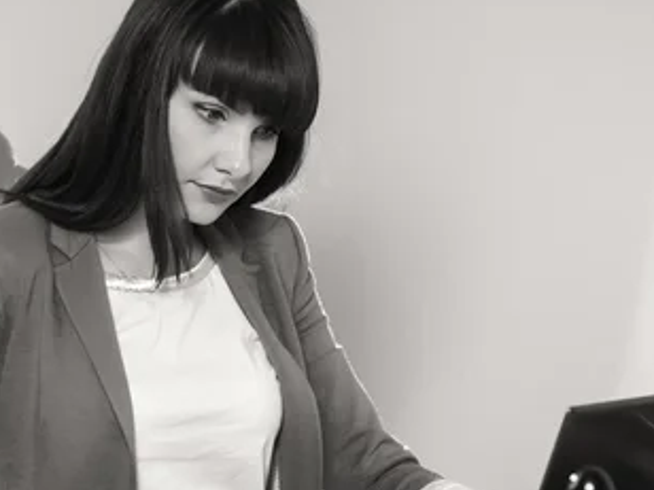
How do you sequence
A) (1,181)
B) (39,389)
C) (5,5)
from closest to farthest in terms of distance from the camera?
(39,389) < (1,181) < (5,5)

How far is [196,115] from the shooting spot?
1789mm

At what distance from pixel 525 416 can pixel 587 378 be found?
0.13 metres

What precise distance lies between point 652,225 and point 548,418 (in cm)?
39

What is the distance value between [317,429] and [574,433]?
93cm

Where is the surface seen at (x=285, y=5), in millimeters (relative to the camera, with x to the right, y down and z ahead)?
(-47, -273, 1842)

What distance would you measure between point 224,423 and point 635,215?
1.15 meters

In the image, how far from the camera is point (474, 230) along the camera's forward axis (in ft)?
9.45

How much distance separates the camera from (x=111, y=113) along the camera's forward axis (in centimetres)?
181

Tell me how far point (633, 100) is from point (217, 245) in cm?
103

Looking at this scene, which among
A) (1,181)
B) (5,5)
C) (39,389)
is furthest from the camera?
(5,5)

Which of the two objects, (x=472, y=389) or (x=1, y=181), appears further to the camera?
(x=472, y=389)

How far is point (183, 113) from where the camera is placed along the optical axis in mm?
1790

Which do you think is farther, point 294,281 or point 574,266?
point 574,266

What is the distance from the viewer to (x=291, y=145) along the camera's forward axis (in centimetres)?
192

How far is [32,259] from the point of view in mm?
1798

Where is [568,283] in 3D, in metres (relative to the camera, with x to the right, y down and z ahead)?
(0.42, 0.07, 2.83)

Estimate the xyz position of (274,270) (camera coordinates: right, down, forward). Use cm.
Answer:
(-7, 3, 204)

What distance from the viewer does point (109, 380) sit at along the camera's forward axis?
5.83ft

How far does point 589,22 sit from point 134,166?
120cm

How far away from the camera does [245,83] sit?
69.6 inches

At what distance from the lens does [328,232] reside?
9.51 feet
